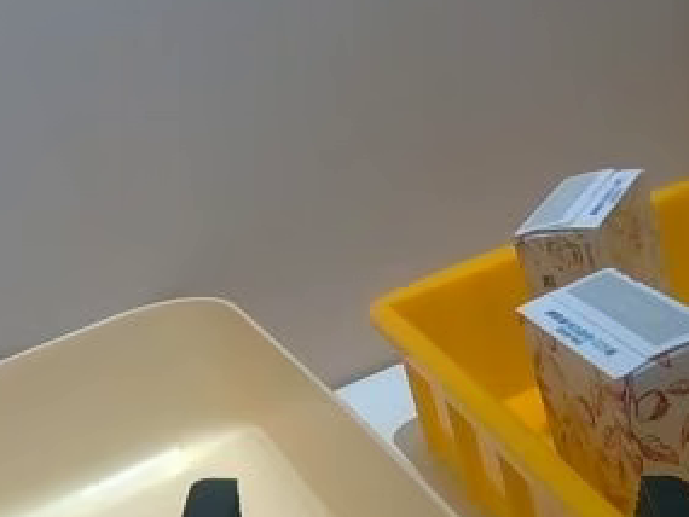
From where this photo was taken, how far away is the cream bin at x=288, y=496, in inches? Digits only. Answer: 16.3
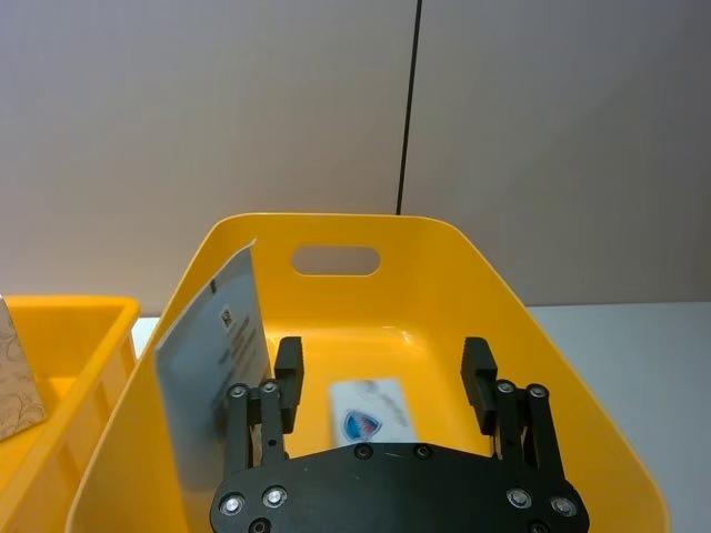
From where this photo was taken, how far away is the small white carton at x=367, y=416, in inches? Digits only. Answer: 12.1
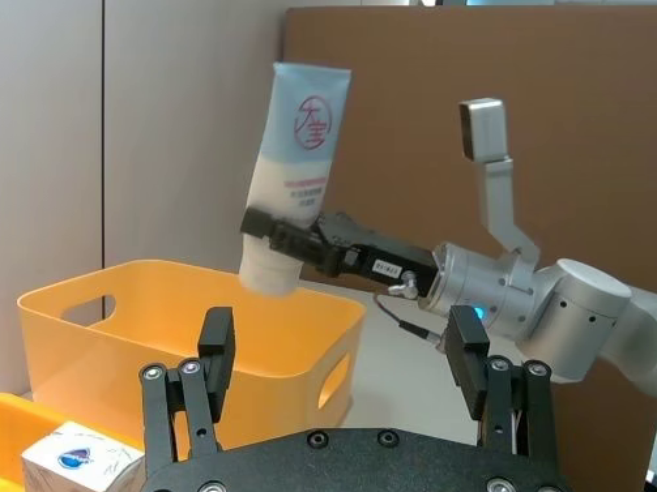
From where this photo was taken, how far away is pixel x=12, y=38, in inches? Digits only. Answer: 17.8
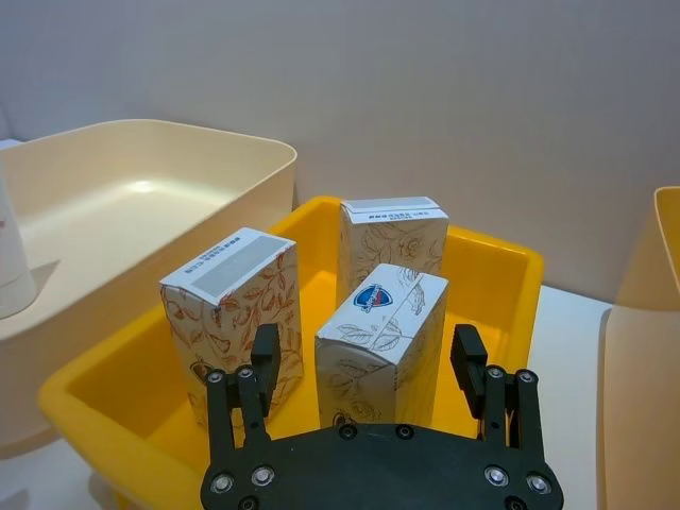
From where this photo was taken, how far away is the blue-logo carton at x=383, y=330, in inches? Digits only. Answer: 6.2
